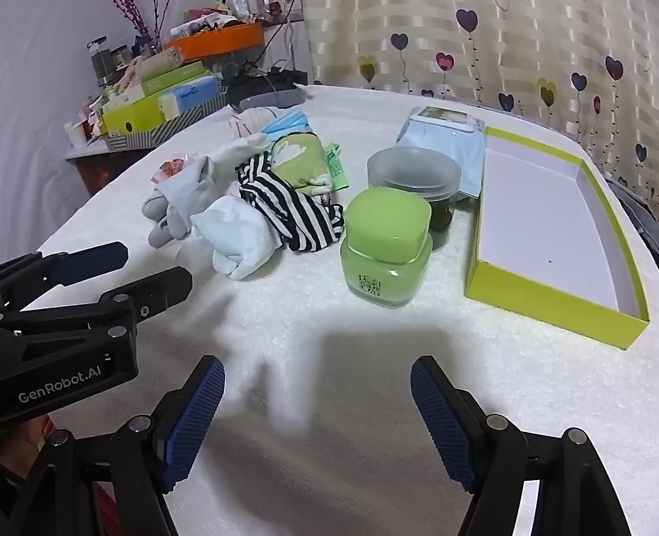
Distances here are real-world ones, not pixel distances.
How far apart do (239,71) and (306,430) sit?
1.990ft

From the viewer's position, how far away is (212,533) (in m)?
0.100

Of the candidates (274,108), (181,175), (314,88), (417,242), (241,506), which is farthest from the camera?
(314,88)

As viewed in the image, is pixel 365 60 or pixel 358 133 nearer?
pixel 358 133

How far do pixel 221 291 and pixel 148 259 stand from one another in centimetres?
9.9

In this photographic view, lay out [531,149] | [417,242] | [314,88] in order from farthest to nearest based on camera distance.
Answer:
1. [314,88]
2. [531,149]
3. [417,242]

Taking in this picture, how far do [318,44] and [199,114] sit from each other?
1.087 ft

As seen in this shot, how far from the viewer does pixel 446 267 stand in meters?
0.216

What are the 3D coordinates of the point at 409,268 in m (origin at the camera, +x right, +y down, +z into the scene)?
(0.045, 0.000, 0.169)

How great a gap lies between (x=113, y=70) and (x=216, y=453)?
4.307 ft

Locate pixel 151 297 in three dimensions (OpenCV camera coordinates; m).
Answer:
(-0.082, 0.013, 0.124)

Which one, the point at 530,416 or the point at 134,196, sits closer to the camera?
the point at 530,416

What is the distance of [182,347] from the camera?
0.181 metres

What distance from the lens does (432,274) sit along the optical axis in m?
0.211

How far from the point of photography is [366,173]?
12.56 inches

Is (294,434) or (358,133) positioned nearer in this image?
(294,434)

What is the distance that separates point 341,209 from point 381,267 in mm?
98

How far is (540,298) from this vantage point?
16.1 cm

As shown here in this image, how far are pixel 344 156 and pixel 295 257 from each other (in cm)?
17.9

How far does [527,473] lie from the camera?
0.055 m

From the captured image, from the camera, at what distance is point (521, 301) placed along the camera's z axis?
172 millimetres

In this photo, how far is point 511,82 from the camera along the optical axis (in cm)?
54.3

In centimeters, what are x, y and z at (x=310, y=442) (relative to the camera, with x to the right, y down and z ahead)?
(-0.9, 8.8, 13.7)
